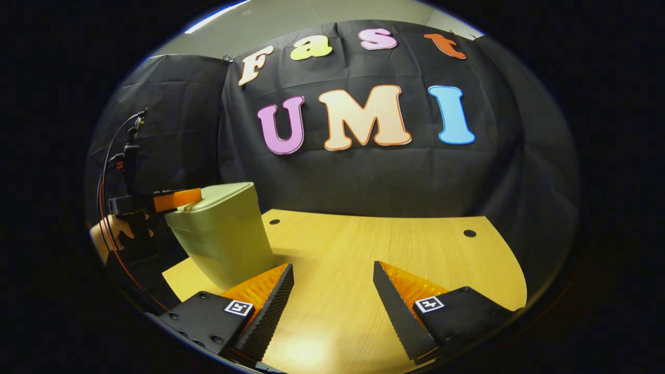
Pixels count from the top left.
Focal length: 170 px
Question: Guess how far the spot at 260,150 is from the lens. Reply in plain English.
Answer: Seen from the camera, the spot at 260,150 lies at a depth of 81.8 cm.

Question: Depth estimate for the wooden table located at 363,250, please. Reply in plain English. Not visible? Then just say "missing".
Answer: In this image, the depth of the wooden table located at 363,250 is roughly 48.9 cm.

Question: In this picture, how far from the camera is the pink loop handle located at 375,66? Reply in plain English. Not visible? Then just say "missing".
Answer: missing

